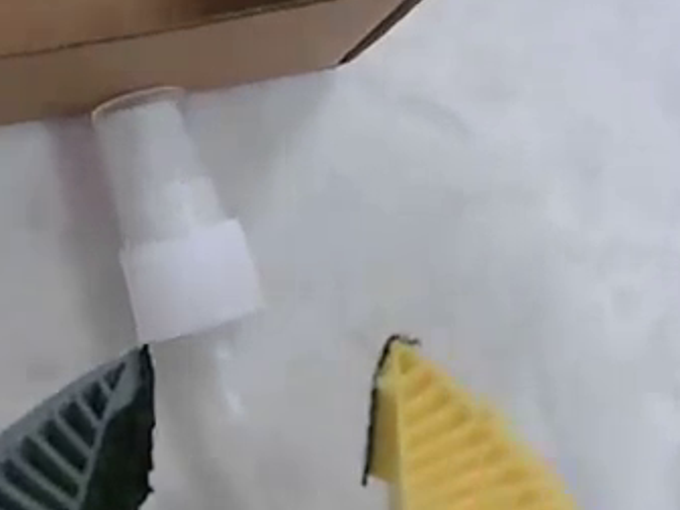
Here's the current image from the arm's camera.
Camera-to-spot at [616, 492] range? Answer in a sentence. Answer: The distance from the camera to the spot at [616, 492] is 0.192 metres.
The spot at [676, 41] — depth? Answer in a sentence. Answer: The camera's distance to the spot at [676, 41] comes out to 0.203 metres.
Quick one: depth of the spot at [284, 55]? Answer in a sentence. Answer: The spot at [284, 55] has a depth from the camera of 0.173 metres.
